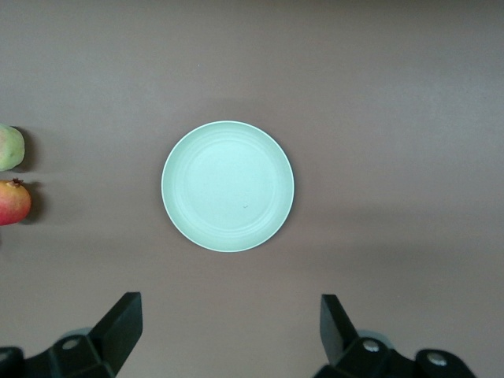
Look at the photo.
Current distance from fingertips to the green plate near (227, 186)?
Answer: 38.2 cm away.
